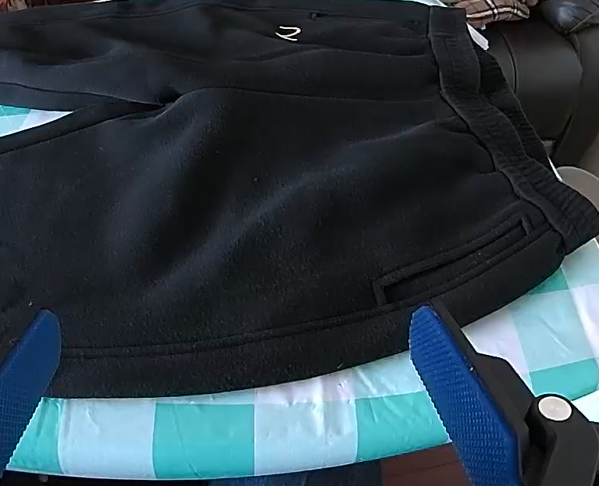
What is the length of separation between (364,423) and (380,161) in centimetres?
18.5

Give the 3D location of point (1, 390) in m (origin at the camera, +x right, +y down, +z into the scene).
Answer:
(-0.057, 0.031, 0.078)

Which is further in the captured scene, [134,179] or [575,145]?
[575,145]

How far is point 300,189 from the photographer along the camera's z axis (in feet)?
1.091

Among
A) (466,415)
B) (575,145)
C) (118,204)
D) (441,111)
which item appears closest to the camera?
(466,415)

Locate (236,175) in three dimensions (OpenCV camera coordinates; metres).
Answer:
(-0.046, -0.049, 0.346)

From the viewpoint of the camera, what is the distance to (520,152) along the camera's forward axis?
14.31 inches

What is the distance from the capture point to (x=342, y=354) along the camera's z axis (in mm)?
274

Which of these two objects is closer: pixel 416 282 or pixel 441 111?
pixel 416 282

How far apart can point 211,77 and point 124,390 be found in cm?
26.8

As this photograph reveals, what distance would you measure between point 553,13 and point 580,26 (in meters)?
0.067

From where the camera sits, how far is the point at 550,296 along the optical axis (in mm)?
308

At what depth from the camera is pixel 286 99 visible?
38.6 centimetres

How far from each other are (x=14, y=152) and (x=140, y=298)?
0.206 m

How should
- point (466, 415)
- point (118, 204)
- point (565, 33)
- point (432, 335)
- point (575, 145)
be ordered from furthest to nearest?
point (575, 145)
point (565, 33)
point (118, 204)
point (432, 335)
point (466, 415)

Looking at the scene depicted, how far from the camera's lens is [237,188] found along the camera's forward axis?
0.341 meters

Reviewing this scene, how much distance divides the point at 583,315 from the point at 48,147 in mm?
447

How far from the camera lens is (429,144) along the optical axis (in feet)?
1.172

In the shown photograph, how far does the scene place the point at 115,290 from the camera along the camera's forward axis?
29.2cm

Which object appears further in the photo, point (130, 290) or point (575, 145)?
point (575, 145)

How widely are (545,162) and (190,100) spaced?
1.006ft

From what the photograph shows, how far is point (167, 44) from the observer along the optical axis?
17.84 inches

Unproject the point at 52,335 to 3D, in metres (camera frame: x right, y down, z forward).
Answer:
(-0.059, 0.024, 0.105)
